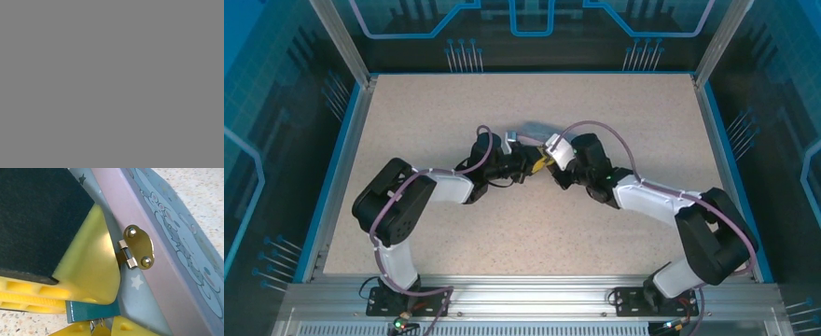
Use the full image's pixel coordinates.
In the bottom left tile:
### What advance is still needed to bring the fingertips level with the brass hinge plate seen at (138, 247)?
The brass hinge plate seen at (138, 247): 1.5 centimetres.

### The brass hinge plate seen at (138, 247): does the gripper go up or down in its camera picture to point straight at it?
Up in the wrist-cam view.

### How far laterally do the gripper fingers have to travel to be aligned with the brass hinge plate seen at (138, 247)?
Best guess: 1.7 centimetres to the right.

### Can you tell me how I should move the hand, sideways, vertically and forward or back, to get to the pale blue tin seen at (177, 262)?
I'd say 3.4 centimetres to the right, 3.3 centimetres up and 0.9 centimetres forward.

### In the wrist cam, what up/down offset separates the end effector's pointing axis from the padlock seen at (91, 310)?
Around 1.6 centimetres up, I think.

